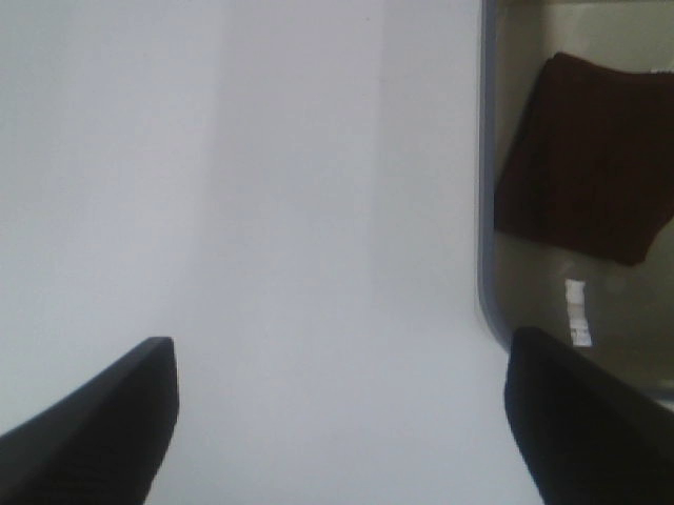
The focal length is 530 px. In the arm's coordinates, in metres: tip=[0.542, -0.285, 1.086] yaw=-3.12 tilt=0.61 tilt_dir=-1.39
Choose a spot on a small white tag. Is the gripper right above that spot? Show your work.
Small white tag: pixel (576, 310)
Spot straight below the gripper: (369, 362)
Offset right in the image ≈ 0.166 m
Offset up in the image ≈ 0.040 m
Image right, in the arm's axes = (cos(yaw), sin(yaw)) = (cos(-3.12), sin(-3.12)) = (-1.000, -0.022)
Image up, in the arm's axes = (-sin(yaw), cos(yaw)) = (0.022, -1.000)
Move = offset right × image right + offset up × image up = 0.166 × (-1.000, -0.022) + 0.040 × (0.022, -1.000) = (-0.165, -0.044) m
Goal = tip + move = (0.542, -0.285) + (-0.165, -0.044) = (0.377, -0.329) m
Length of the move = √((-0.165)² + (-0.044)²) = 0.171 m
Lined up (within 0.02 m)? 0.171 ≥ 0.02, so no
